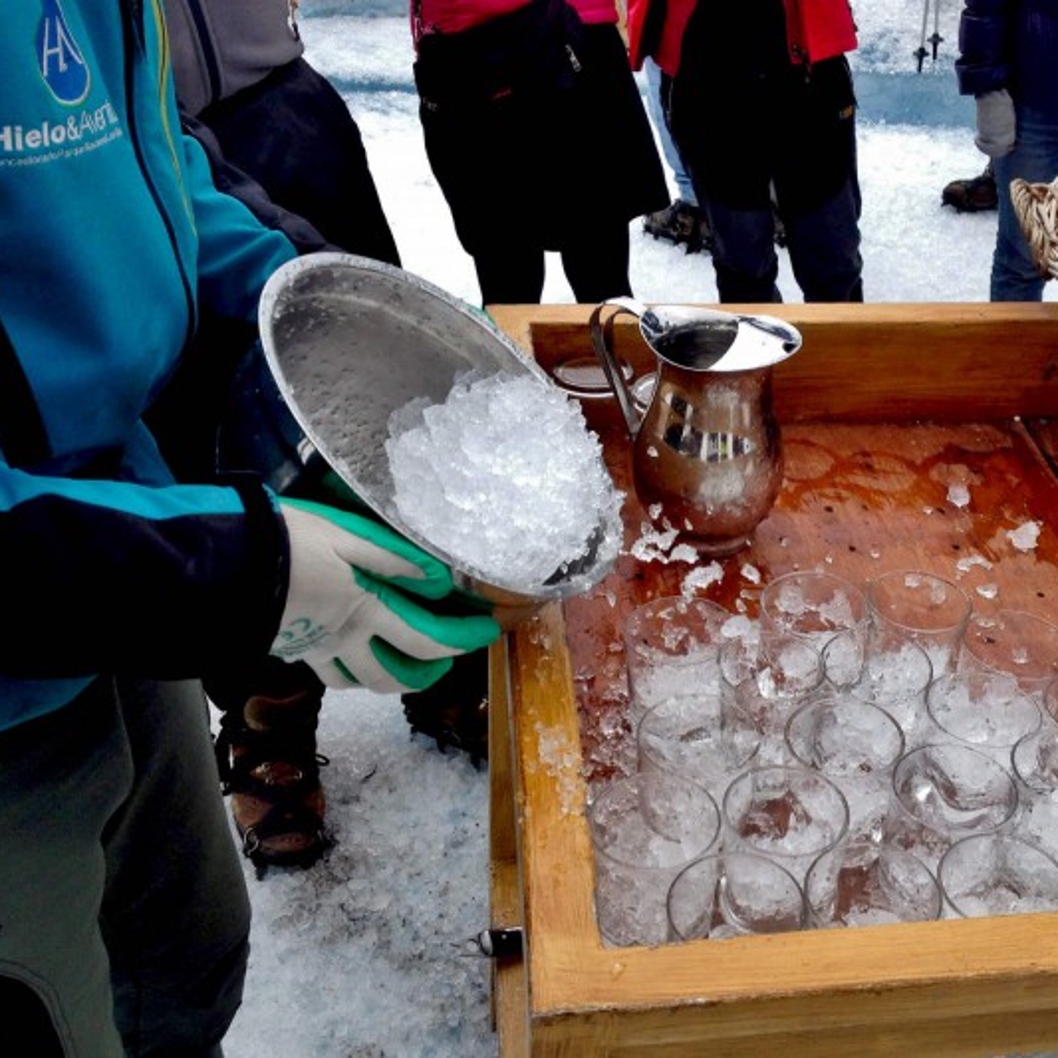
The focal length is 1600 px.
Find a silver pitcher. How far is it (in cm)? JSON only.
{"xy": [701, 417], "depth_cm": 121.6}
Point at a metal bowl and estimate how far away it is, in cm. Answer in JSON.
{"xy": [382, 370], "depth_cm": 113.6}
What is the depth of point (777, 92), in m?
2.22
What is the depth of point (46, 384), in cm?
99.4
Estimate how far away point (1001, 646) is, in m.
1.22
